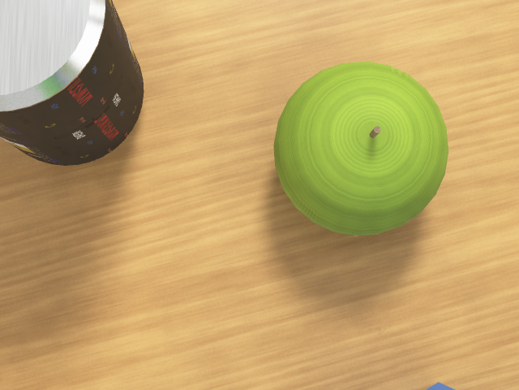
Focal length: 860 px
How far is the surface at x=335, y=145 from where the picture was taken in m? Round it.
0.32 m.

What depth would a depth sensor at the camera report for the surface at x=37, y=67 in m? Round it.
0.26 m.

From the camera, how far is the surface at x=156, y=115 in m? Round it.
0.38 m.

How far off is the surface at x=81, y=149 from whoever took this picture in m? Round it.
0.34 m.

